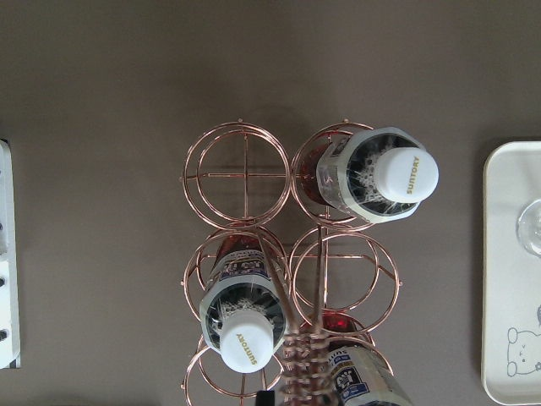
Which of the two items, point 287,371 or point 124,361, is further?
point 124,361

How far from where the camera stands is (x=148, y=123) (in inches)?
17.15

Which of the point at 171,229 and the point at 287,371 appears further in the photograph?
the point at 171,229

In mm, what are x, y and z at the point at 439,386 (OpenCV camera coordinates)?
(199, 215, 465)

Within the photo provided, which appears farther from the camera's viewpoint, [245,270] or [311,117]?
[311,117]

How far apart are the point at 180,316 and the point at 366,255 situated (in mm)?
225

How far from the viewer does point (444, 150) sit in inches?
17.59

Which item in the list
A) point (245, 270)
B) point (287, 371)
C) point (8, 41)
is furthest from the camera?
point (8, 41)

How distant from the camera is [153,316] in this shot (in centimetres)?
45.0

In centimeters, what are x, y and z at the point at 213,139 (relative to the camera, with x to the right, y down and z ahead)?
(-6.4, -7.4, 43.9)

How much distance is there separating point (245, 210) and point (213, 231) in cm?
4.4

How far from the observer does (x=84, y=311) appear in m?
0.447

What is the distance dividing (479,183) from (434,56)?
153 mm

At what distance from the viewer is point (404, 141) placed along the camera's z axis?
250 millimetres

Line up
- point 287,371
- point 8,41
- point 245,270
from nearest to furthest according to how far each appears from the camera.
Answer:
point 287,371, point 245,270, point 8,41

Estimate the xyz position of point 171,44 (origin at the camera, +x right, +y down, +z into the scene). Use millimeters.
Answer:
(-109, -176, 431)

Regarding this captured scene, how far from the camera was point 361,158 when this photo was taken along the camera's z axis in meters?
0.257

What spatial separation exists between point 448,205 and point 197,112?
11.94 inches

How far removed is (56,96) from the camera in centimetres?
43.1

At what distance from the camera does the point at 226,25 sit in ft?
1.414

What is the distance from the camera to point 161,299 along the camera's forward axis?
44.9cm

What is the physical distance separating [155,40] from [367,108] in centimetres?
24.6

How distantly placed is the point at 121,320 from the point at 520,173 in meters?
0.486
